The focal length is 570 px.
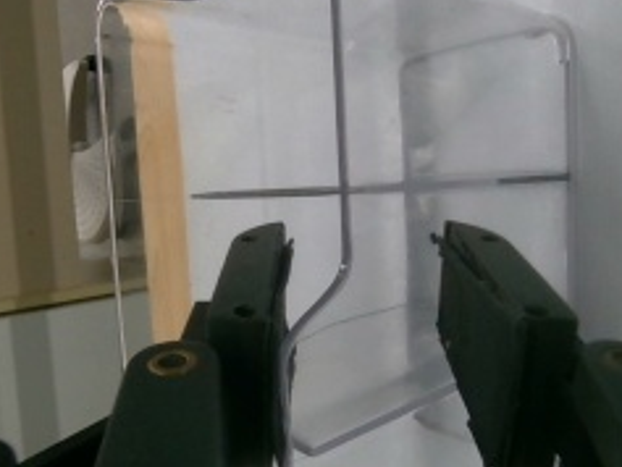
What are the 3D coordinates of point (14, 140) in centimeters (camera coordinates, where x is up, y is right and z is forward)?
(20.2, -64.3, 121.8)

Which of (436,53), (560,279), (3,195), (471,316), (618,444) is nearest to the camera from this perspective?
(618,444)

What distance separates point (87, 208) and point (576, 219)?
1780mm

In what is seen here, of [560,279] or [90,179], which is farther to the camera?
[90,179]

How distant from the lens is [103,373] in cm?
131.2

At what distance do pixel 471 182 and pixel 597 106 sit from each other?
40 mm

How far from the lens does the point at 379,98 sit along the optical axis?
7.87 inches

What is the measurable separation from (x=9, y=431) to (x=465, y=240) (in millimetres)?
1322

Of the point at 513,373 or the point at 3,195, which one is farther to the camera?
the point at 3,195

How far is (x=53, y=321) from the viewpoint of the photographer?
1.247 meters

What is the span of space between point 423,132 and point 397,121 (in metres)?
0.012

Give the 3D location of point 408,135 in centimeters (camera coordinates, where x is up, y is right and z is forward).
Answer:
(3.3, 3.3, 19.2)

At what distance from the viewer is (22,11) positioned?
4.069ft

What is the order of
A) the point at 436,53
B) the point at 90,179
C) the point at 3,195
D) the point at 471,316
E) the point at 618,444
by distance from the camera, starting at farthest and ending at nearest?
the point at 90,179, the point at 3,195, the point at 436,53, the point at 471,316, the point at 618,444

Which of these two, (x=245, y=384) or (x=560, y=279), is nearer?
(x=245, y=384)

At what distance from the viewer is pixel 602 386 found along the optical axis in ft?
0.209

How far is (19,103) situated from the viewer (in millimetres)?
1229

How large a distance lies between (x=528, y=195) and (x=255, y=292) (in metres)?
0.108

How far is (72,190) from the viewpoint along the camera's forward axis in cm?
129.7

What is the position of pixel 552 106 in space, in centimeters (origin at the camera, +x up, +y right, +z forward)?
(3.5, 6.5, 15.5)

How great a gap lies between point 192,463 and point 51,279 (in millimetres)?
1336

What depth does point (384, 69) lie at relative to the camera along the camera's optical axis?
0.197 meters

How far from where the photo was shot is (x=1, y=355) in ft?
3.847
